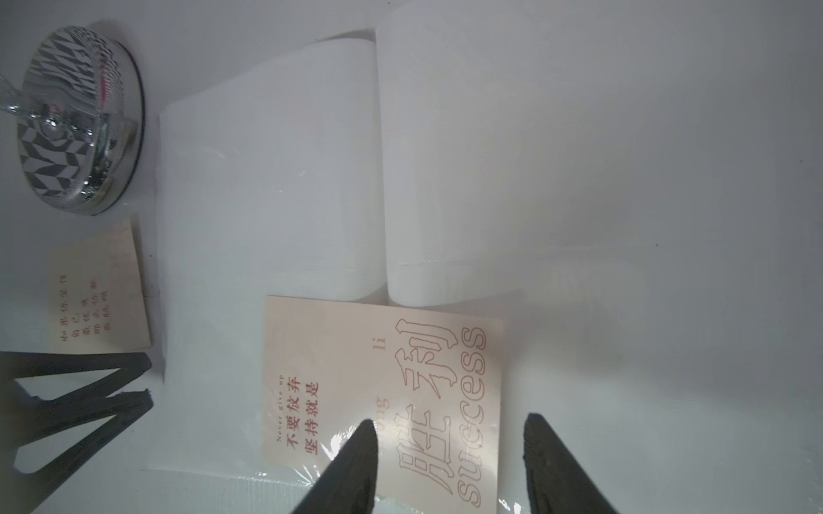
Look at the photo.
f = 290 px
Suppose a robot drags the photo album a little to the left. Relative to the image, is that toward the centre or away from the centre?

away from the centre

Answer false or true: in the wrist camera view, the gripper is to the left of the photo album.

false

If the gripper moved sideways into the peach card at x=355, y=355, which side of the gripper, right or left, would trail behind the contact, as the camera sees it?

right

